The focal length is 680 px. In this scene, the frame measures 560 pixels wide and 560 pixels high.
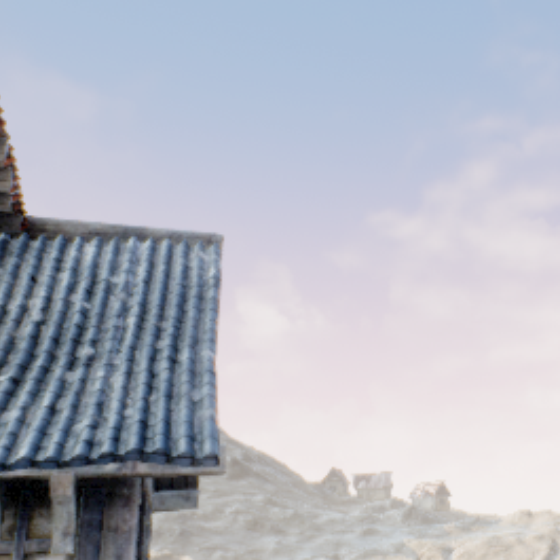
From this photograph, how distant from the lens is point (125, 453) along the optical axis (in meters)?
5.35

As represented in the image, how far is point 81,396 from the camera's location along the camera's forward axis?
242 inches

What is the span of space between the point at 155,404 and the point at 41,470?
1.07 m

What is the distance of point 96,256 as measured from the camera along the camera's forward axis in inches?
317

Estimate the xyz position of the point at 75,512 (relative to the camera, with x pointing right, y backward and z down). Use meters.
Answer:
(-1.45, -5.39, 1.75)

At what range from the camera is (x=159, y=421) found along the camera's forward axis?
572cm

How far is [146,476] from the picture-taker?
5510mm

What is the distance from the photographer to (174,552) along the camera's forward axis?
6928cm

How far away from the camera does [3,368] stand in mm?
6425

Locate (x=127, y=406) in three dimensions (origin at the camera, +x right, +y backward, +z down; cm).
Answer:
(-121, -605, 109)

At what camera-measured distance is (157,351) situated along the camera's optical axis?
266 inches

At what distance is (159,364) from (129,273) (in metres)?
1.57

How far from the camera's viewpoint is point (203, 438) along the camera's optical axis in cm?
557

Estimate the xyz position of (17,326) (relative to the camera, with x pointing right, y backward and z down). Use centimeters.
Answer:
(-232, -690, 45)
